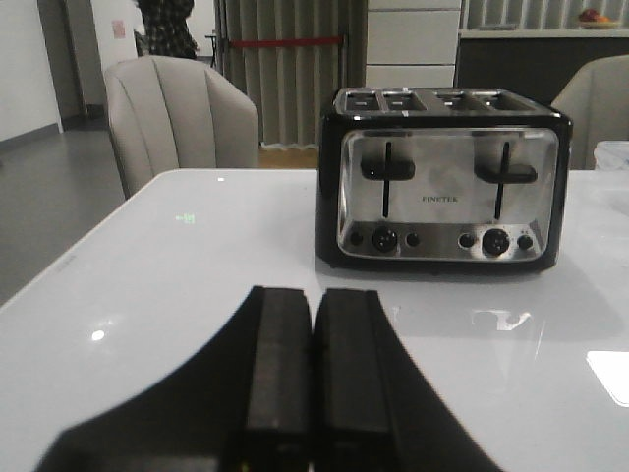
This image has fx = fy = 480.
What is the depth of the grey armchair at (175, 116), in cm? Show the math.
True span ≈ 46.7 cm
Edge pixels: (109, 132), (250, 99)
Apparent span = √((250 - 109)² + (132 - 99)²) = 145 px
Depth = focal length · true span / apparent span = 480 · 46.7 / 145 = 154.6 cm
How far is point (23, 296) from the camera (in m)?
0.50
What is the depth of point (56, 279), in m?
0.54
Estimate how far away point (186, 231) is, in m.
0.66
